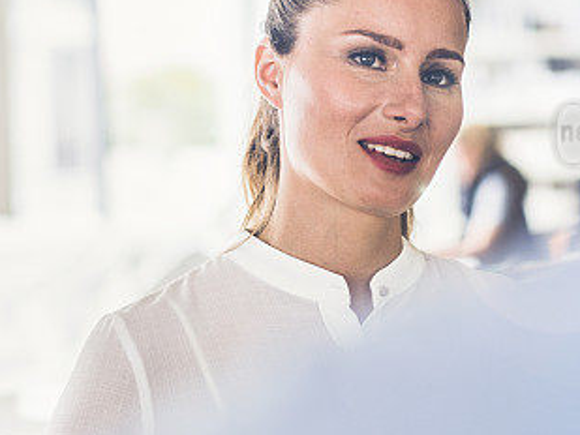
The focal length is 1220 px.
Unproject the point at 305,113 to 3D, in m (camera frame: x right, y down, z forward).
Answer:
(0.01, -0.07, 0.83)

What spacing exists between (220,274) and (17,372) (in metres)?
3.19

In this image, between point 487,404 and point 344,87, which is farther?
point 344,87

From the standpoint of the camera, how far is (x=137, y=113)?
22.3ft

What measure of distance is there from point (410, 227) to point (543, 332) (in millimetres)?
253

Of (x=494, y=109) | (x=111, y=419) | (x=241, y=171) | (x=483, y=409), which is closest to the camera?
(x=483, y=409)

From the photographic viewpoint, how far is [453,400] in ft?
2.15

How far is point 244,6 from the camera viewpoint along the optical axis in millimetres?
6949

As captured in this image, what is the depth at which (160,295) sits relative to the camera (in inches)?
33.7

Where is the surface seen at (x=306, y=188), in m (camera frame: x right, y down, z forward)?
(0.01, -0.02, 0.87)

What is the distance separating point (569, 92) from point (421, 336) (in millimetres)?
5426

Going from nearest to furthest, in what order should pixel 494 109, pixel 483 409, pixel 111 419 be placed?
pixel 483 409, pixel 111 419, pixel 494 109

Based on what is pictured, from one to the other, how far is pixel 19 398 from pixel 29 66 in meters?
3.45

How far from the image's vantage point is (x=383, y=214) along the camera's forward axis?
864 millimetres

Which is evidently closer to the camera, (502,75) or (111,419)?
(111,419)

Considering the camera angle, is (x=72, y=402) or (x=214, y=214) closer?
(x=72, y=402)

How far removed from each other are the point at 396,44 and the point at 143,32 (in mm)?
5925

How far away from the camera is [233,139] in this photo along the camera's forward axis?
6.91 metres

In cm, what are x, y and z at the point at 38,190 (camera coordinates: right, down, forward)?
(-124, -13, 596)

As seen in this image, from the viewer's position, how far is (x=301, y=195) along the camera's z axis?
87 cm

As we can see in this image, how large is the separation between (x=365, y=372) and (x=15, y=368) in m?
3.38

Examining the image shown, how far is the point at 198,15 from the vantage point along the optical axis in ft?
23.2

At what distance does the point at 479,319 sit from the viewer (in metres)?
0.71
